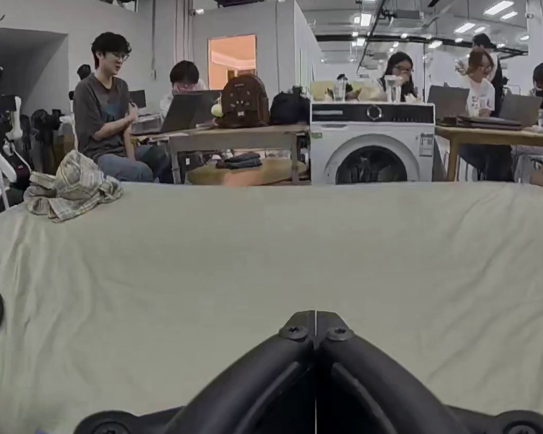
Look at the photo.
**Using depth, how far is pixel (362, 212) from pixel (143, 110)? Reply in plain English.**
The distance of pixel (362, 212) from pixel (143, 110) is about 571 centimetres.

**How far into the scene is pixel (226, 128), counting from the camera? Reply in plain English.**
From the viewpoint of this photo, pixel (226, 128) is 142 centimetres away.

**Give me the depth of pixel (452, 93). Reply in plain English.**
Relative to the camera, pixel (452, 93) sits at a depth of 133 centimetres.

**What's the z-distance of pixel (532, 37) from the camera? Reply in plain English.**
In camera coordinates, pixel (532, 37) has a depth of 364 centimetres.

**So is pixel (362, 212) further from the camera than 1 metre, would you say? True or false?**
false

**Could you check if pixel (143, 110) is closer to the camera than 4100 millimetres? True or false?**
false

